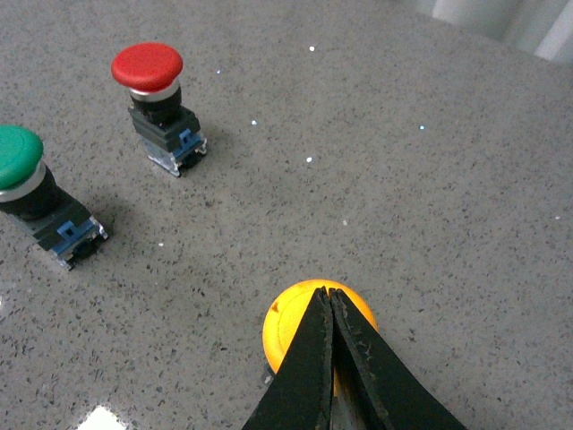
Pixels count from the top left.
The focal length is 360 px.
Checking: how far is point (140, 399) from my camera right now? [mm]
172 millimetres

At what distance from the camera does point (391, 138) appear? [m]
0.289 metres

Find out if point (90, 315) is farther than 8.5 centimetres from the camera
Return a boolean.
true

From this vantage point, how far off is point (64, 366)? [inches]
7.1 inches

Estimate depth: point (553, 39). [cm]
36.3 centimetres

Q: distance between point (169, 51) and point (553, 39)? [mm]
387 millimetres

